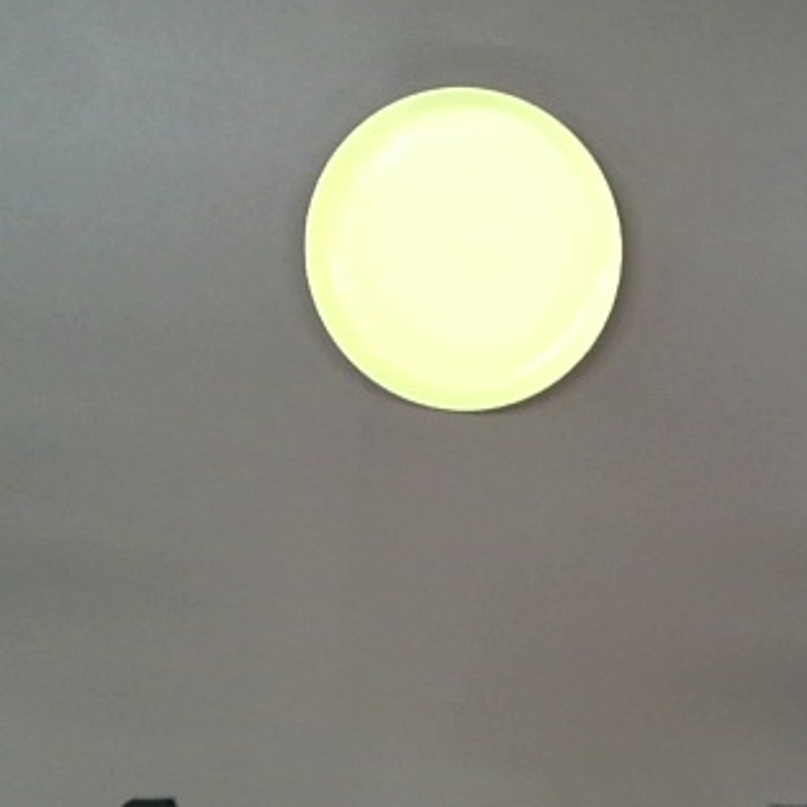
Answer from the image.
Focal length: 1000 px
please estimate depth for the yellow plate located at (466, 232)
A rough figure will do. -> About 59 cm
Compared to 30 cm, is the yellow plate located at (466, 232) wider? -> No
